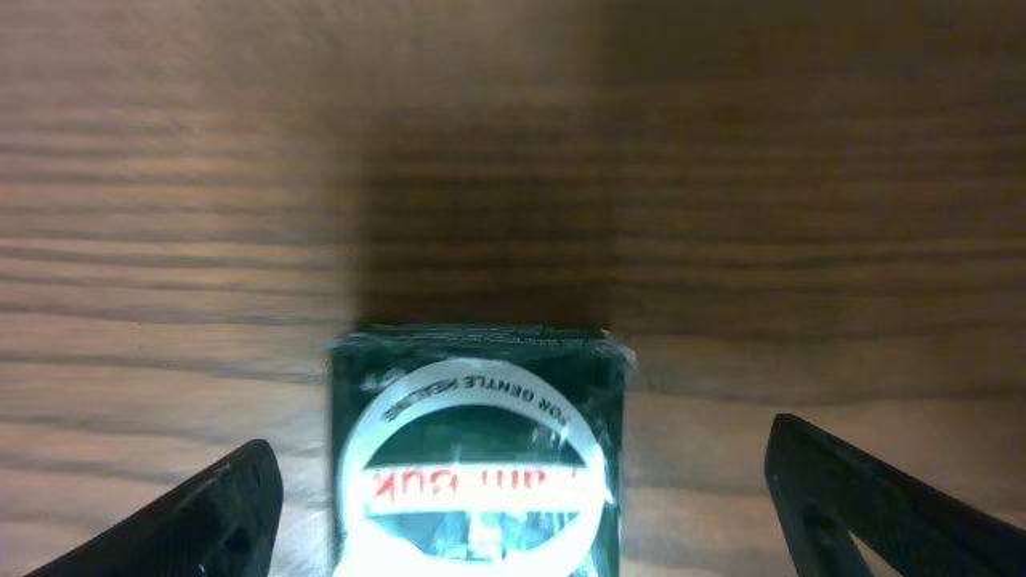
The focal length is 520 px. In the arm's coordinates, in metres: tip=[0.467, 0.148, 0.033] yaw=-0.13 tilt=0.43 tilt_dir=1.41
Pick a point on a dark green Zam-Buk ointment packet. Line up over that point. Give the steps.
Dark green Zam-Buk ointment packet: at (478, 407)
Going straight down, the gripper lands at: (507, 476)
Offset right in the image ≈ -0.005 m
Offset up in the image ≈ 0.013 m
Image right, in the arm's axes = (cos(yaw), sin(yaw)) = (cos(-0.13), sin(-0.13)) = (0.992, -0.130)
Image up, in the arm's axes = (-sin(yaw), cos(yaw)) = (0.130, 0.992)
Move = offset right × image right + offset up × image up = -0.005 × (0.992, -0.130) + 0.013 × (0.130, 0.992) = (-0.003, 0.014) m
Target = tip + move = (0.467, 0.148) + (-0.003, 0.014) = (0.464, 0.162) m
Distance to move = √((-0.003)² + 0.014²) = 0.014 m
Already lined up (within 0.02 m)? 0.014 < 0.02, so yes
